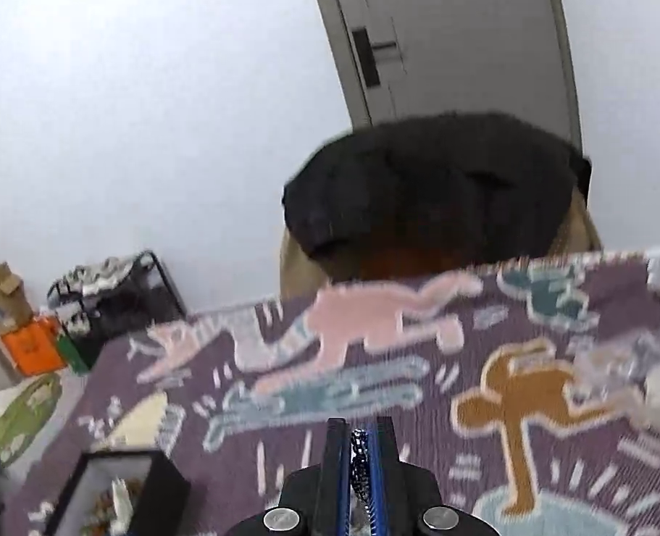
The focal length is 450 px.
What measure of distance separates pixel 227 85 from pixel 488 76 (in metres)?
0.997

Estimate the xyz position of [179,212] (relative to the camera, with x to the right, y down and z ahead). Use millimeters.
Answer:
(-668, -255, 1901)

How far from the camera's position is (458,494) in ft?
0.964

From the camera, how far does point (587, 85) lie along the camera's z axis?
1.333 metres

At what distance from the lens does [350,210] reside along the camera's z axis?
0.690 meters

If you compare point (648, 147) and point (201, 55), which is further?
point (201, 55)

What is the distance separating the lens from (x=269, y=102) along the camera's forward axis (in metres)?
1.652

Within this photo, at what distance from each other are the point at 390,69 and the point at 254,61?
1.688 feet

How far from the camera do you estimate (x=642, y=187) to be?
1118 mm

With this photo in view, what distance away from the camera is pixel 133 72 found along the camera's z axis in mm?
1615

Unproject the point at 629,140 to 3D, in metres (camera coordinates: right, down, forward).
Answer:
(0.923, -0.431, 1.131)

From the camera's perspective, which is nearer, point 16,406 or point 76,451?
point 76,451

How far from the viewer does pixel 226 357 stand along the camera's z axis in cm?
55.0

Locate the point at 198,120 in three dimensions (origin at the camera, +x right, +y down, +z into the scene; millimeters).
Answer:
(-535, -608, 1703)

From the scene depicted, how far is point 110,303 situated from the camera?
1.927 m

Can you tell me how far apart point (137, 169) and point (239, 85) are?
1.954ft

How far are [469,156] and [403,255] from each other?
193mm

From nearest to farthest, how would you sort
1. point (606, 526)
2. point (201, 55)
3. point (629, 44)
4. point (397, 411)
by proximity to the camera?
point (606, 526) → point (397, 411) → point (629, 44) → point (201, 55)

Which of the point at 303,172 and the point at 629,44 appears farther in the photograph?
the point at 629,44

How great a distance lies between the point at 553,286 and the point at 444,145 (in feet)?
1.035

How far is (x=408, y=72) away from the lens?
5.052 ft

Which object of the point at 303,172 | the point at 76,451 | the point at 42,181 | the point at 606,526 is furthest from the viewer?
the point at 42,181

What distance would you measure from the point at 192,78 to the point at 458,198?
139.0 centimetres
